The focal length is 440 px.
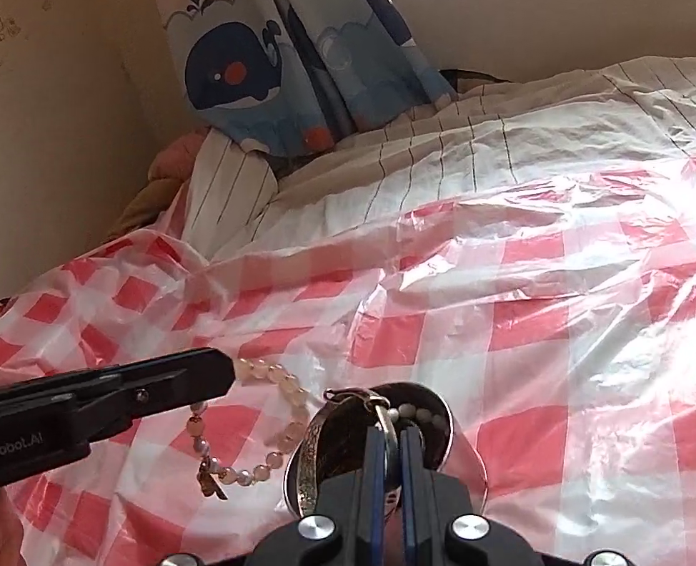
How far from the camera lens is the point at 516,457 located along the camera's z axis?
0.664ft

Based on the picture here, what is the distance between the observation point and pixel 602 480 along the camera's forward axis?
0.528 feet

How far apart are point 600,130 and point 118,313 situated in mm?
738

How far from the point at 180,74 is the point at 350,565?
1.043 m

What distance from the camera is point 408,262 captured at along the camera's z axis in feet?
1.469

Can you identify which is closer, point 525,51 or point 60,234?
point 525,51

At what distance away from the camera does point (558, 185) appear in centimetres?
44.2

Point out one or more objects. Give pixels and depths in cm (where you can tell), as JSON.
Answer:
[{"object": "dish", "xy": [434, 420], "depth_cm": 20.5}, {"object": "bangle", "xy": [319, 456]}, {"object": "bead bracelet", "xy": [276, 420]}]

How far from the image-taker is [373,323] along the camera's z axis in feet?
1.196

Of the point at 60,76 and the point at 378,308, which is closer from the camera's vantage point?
the point at 378,308

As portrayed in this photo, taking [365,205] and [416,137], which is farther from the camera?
[416,137]

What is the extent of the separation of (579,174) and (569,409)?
341mm

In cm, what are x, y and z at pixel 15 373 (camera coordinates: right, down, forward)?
(-39.1, 8.8, 39.7)

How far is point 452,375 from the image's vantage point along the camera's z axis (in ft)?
0.928

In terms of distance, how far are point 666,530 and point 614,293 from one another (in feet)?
0.585

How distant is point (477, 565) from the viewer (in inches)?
2.53

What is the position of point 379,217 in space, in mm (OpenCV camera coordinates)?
(42, -92, 612)

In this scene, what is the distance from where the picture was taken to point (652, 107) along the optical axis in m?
0.516
